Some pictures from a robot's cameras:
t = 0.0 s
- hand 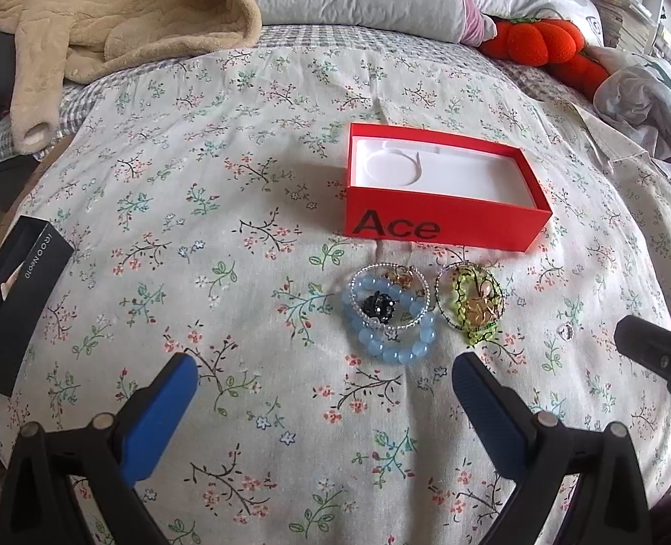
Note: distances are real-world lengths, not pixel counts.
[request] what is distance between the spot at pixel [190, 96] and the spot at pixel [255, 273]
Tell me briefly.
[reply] About 385 mm.
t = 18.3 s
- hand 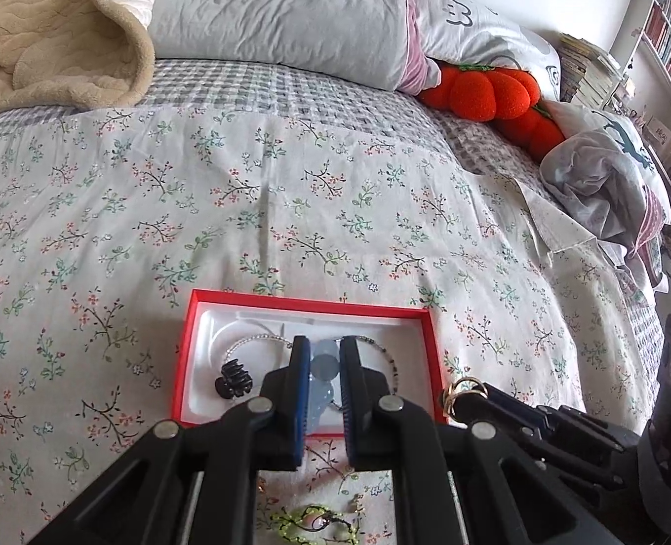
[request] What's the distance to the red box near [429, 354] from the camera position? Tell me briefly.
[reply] Around 216 mm.
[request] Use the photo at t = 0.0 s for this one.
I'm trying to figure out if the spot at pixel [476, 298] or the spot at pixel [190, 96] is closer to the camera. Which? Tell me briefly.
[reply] The spot at pixel [476, 298] is nearer.
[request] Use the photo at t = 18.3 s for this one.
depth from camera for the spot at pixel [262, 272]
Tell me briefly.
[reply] About 269 mm.
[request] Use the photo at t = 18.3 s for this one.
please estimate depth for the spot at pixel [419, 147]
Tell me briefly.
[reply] It's 444 mm away.
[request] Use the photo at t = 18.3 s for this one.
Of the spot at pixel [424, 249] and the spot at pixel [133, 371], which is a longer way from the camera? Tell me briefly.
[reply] The spot at pixel [424, 249] is the more distant one.
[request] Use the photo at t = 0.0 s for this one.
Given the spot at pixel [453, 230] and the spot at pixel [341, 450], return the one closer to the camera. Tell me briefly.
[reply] The spot at pixel [341, 450], it seems.
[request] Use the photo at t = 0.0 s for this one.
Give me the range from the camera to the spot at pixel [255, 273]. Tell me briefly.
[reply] Looks like 233 mm.
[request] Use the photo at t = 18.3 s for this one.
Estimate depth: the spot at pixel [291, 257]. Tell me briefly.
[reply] I'd estimate 289 mm.
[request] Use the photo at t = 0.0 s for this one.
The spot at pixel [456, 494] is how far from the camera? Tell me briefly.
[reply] Maybe 144 mm.
